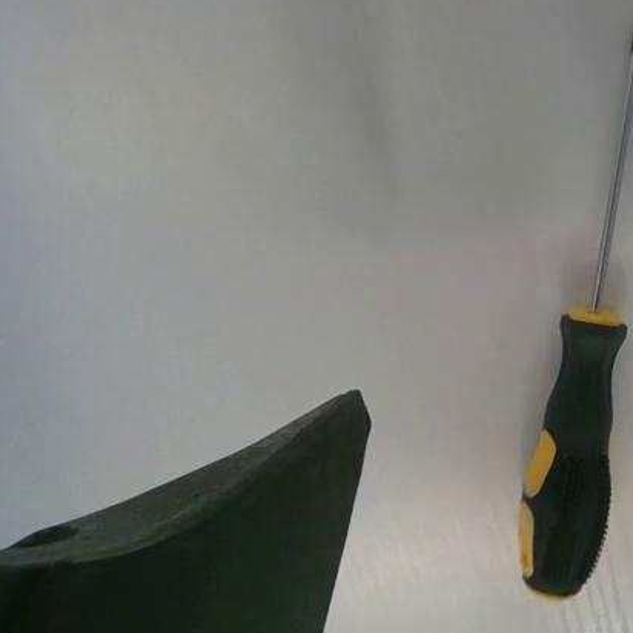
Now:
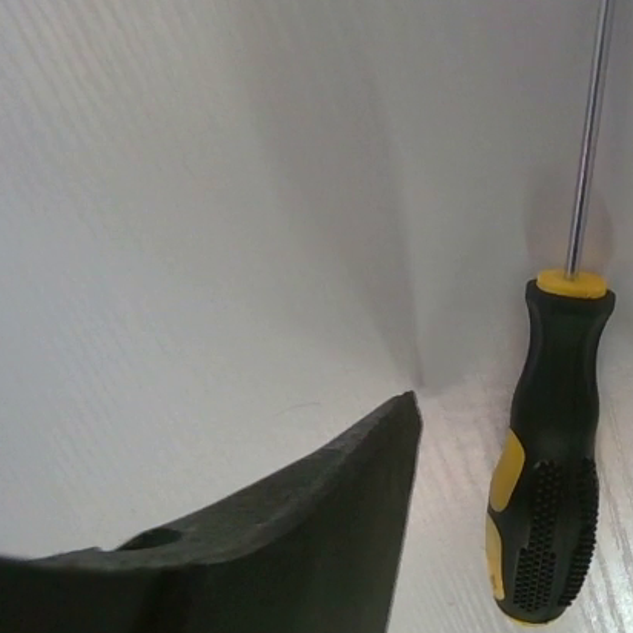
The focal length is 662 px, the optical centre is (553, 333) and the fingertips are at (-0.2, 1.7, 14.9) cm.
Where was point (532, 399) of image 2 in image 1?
[563, 404]
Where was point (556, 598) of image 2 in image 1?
[576, 571]
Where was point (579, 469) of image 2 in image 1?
[597, 463]
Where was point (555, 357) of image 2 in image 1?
[581, 371]
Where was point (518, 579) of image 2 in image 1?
[546, 555]
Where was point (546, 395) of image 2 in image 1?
[573, 402]
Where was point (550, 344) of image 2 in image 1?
[578, 360]
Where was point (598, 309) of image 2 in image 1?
[614, 335]
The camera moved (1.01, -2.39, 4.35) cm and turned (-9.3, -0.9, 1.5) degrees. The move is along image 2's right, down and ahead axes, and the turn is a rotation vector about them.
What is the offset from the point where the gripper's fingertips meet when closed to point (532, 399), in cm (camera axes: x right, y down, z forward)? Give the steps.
In image 1: (563, 404)
Lens distortion: small
Without the rotation = (563, 404) rotated by (9.3, 0.9, -1.5) degrees = (574, 296)
Parallax in y = 296 - 399 = -103 px
Pixels from centre = 296 - 333 = -37 px
Depth = (focal length × move down - pixels from centre × move ahead) / parallax = (662 × (-2.39) - (-37) × 4.35) / (-103) = (-1582.18 - (-160.95)) / (-103) = -1421.23 / (-103) = 13.8 cm
Right of the camera = (x - centre x) × depth / focal length = (532 - 553) × 13.8 / 662 = -0.4 cm
Down from the camera = (y - centre y) × depth / focal length = (399 - 333) × 13.8 / 662 = 1.4 cm
From the fingertips = (right, down, depth) - fingertips = (-0.4, 1.4, 13.8) - (-0.2, 1.7, 14.9) = (-0.2, -0.3, -1.1) cm
Between the fingers? maybe
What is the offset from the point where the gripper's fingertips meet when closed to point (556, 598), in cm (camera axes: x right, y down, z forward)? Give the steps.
In image 1: (576, 571)
Lens distortion: small
Without the rotation = (576, 571) rotated by (9.3, 0.9, -1.5) degrees = (590, 455)
Parallax in y = 455 - 598 = -143 px
Pixels from centre = 455 - 333 = 122 px
Depth = (focal length × move down - pixels from centre × move ahead) / parallax = (662 × (-2.39) - 122 × 4.35) / (-143) = (-1582.18 - 530.7) / (-143) = -2112.88 / (-143) = 14.8 cm
Right of the camera = (x - centre x) × depth / focal length = (556 - 553) × 14.8 / 662 = 0.1 cm
Down from the camera = (y - centre y) × depth / focal length = (598 - 333) × 14.8 / 662 = 5.9 cm
From the fingertips = (right, down, depth) - fingertips = (0.1, 5.9, 14.8) - (-0.2, 1.7, 14.9) = (0.3, 4.2, -0.1) cm
Between the fingers? no
